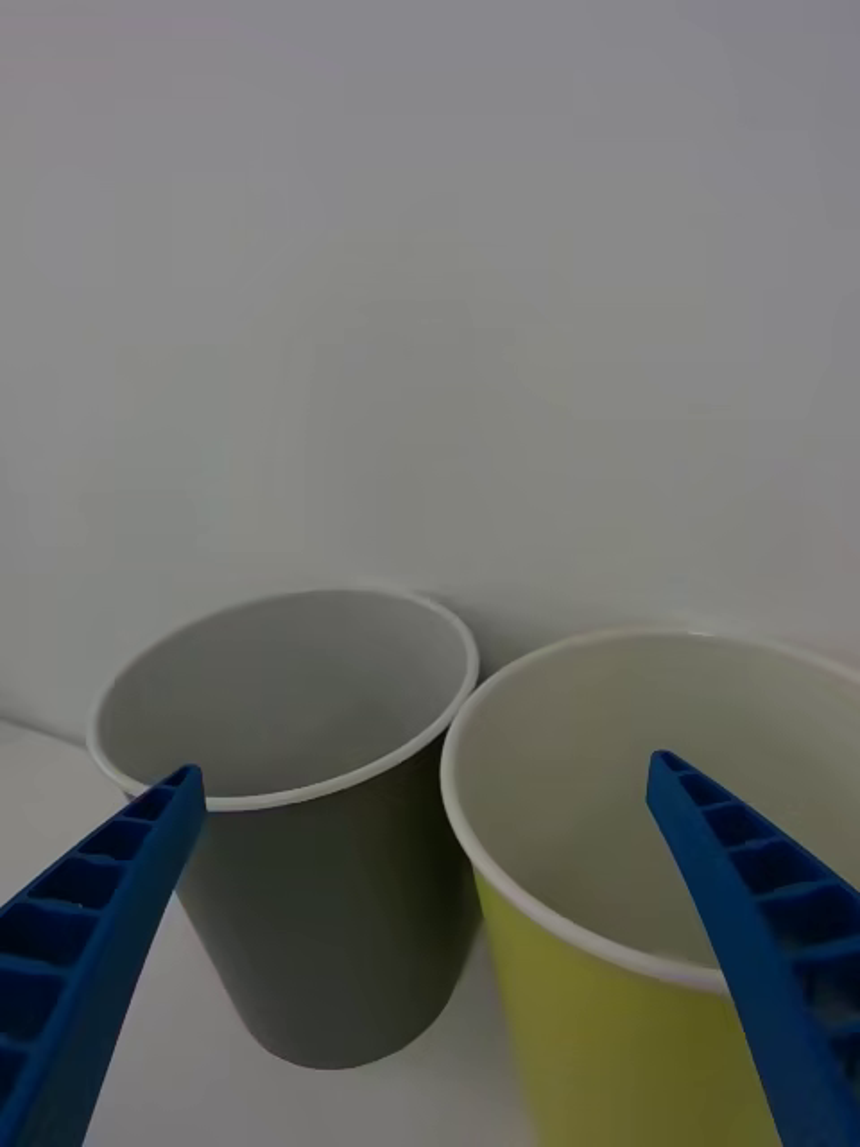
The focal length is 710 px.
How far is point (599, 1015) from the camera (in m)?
0.242
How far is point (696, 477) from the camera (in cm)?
35.1
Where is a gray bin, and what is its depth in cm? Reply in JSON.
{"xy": [332, 934], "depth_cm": 35.0}
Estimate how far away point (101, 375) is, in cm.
51.1
